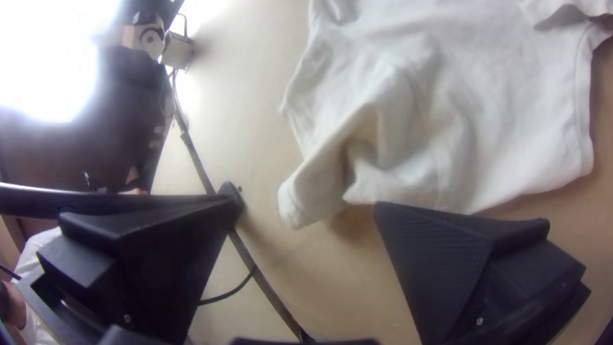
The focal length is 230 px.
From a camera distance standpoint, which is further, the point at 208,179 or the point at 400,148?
the point at 208,179

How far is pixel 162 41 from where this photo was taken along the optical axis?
0.336 meters

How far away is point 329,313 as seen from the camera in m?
0.197

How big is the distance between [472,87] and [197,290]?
20.3cm

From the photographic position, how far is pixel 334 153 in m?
0.166

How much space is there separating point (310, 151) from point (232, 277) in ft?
0.665

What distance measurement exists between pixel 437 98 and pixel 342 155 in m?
0.085

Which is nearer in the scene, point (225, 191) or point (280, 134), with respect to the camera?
point (280, 134)

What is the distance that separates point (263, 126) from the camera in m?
0.250

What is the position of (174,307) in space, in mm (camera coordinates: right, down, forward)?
(-45, 48, 62)

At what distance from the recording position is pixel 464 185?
0.452 feet

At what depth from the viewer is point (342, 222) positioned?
0.194 meters

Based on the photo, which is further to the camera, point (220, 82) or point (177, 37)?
point (177, 37)

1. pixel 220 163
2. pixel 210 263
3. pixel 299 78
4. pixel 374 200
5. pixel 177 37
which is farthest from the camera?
pixel 177 37

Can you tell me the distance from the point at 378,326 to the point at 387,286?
45mm

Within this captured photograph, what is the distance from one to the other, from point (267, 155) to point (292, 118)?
48 mm

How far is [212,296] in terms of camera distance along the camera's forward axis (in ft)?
1.034

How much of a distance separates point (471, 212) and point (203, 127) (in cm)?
35.0

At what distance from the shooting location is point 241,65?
0.280m

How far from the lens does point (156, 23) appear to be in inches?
12.37

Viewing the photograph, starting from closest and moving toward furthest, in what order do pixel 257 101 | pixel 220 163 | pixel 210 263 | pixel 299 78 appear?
pixel 210 263
pixel 299 78
pixel 257 101
pixel 220 163

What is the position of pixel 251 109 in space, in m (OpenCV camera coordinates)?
(-0.065, -0.073, 0.263)

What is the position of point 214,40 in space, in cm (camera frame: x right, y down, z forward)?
(-16.1, -22.4, 33.4)
